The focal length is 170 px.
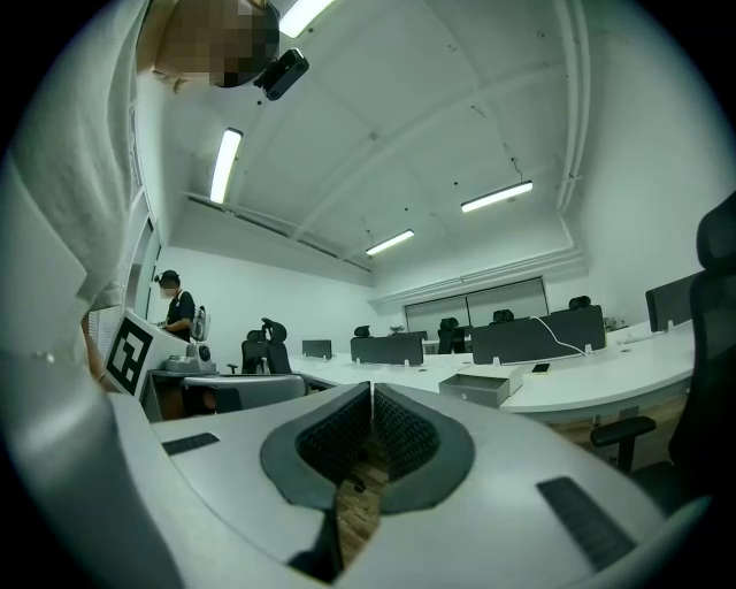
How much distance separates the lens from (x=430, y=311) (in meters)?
4.446

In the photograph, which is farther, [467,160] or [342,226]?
[342,226]

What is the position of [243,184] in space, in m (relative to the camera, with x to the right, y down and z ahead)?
(-2.099, -1.862, 2.166)

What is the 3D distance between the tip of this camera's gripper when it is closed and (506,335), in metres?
1.097

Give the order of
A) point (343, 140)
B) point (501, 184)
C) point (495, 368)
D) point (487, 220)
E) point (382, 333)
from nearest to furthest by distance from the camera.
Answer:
point (495, 368), point (343, 140), point (501, 184), point (487, 220), point (382, 333)

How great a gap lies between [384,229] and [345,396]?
13.718ft

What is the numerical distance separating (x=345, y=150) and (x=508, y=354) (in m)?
2.931

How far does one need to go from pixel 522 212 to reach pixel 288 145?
14.630ft

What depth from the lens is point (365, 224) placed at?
373.2 cm

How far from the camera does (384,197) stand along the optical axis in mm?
2945

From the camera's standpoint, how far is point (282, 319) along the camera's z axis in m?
3.151

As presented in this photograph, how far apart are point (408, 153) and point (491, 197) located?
1385mm

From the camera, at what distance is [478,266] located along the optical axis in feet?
11.061

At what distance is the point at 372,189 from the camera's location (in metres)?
2.744

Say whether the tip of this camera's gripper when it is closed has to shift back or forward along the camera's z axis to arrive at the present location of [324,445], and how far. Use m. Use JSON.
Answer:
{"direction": "back", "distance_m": 0.049}

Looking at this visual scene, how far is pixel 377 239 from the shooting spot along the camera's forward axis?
4284 mm

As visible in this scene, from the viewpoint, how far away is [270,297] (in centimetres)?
309.2

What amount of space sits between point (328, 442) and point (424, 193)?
3.556 m

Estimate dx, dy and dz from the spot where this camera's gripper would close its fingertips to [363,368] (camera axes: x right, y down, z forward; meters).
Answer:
(-0.051, 0.537, 1.274)

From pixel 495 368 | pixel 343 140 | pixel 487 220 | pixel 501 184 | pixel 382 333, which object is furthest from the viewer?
pixel 382 333

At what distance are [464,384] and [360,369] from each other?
882 millimetres

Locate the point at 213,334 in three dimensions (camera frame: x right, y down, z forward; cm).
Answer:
(-255.8, 59.1, 221.0)

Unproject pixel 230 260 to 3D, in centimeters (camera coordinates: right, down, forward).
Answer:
(-260.3, -69.1, 266.5)

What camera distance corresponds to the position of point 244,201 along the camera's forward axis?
2.636 metres

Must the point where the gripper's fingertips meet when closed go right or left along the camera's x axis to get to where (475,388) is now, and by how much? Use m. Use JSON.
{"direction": "right", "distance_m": 0.352}

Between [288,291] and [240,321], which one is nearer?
[240,321]

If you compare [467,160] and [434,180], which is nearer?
[467,160]
